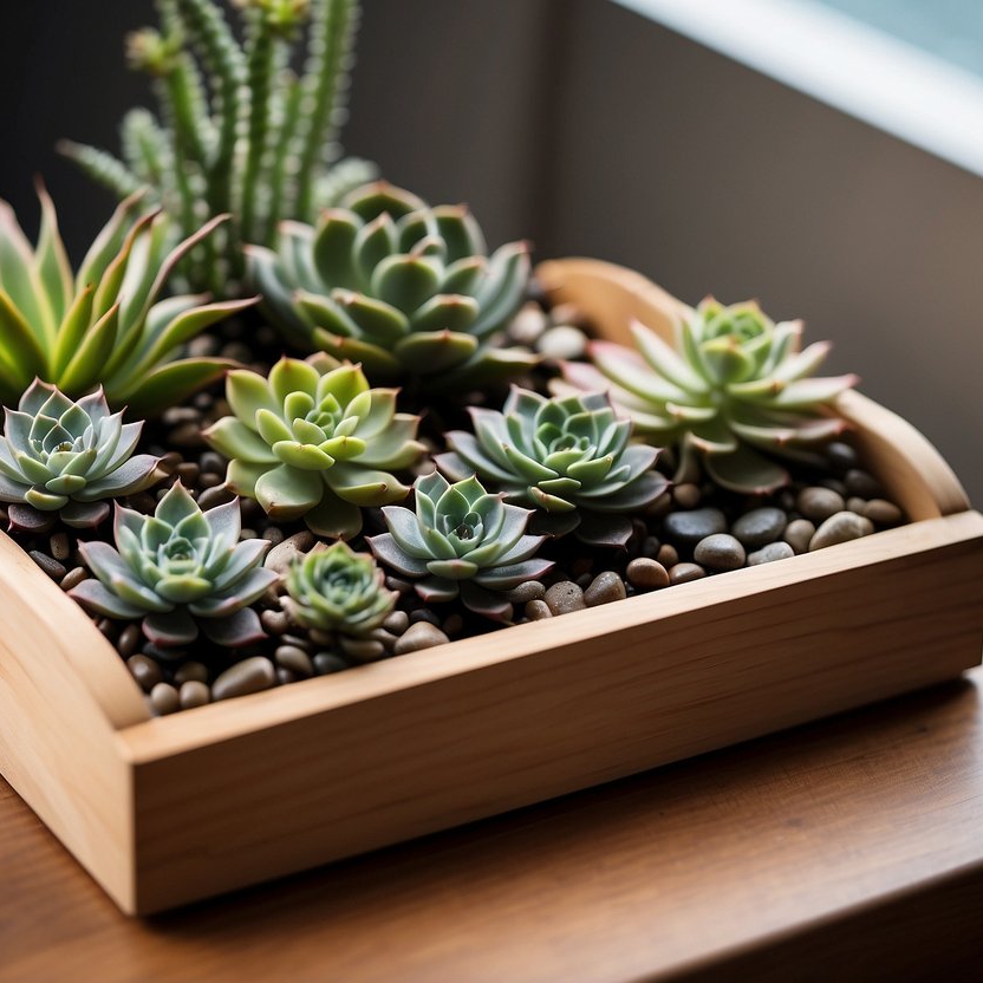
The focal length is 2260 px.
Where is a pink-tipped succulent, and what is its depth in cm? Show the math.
Pixel: (722, 392)
Endpoints: (567, 364), (845, 424)
Apparent size = √((845 − 567)² + (424 − 364)²) = 284 px
Actual size ≈ 10.4 cm
Distance from the camera = focal length × actual size ÷ apparent size = 2260 × 10.4 ÷ 284 = 82.8 cm
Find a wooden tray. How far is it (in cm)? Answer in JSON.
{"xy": [396, 707], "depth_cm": 69.4}
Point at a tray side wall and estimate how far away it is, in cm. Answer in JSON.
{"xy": [562, 714], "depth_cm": 72.8}
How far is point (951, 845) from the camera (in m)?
0.729
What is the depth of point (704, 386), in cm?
82.3
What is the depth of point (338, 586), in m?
0.707
